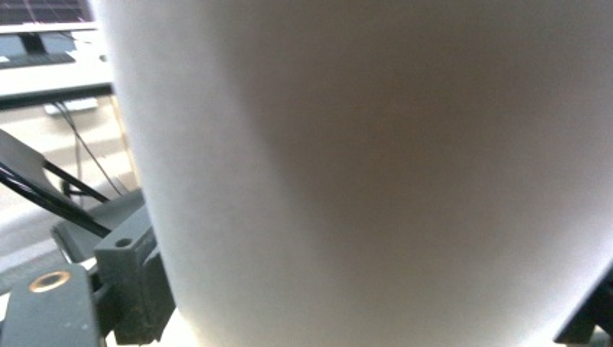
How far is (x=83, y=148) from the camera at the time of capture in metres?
1.29

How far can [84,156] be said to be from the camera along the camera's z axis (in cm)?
130.9

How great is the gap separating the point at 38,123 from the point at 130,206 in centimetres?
60.7

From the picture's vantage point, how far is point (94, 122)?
131.9cm

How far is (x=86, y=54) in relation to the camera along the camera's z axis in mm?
1428

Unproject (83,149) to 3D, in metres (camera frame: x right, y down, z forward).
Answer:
(-0.928, -0.100, 1.292)

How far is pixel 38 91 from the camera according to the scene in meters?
0.93

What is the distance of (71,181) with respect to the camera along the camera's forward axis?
36.25 inches

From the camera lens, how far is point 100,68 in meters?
1.23

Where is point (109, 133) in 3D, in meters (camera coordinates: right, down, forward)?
(-0.872, -0.177, 1.375)

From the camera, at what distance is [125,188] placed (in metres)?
1.50

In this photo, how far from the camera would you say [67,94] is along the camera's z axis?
3.075ft

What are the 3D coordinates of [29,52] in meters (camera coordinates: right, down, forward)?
(-1.218, -0.532, 1.370)

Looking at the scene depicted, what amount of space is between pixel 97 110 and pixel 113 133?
0.385ft
